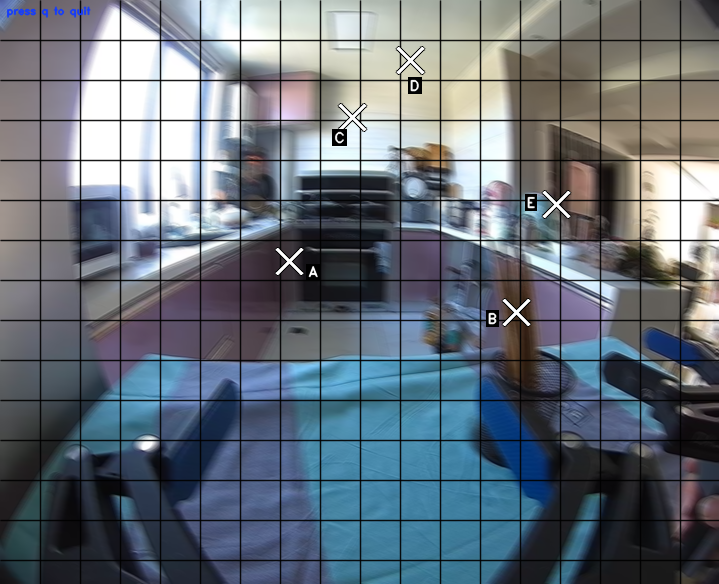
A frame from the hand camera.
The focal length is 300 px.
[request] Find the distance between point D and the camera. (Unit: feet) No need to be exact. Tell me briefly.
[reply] Around 6ft.
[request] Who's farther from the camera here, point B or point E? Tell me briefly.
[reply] Point E is the more distant one.
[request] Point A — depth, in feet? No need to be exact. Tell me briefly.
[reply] Around 8ft.
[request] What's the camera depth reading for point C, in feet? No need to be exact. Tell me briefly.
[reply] Approximately 8ft.
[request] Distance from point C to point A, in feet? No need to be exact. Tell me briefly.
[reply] Best guess: 5ft.
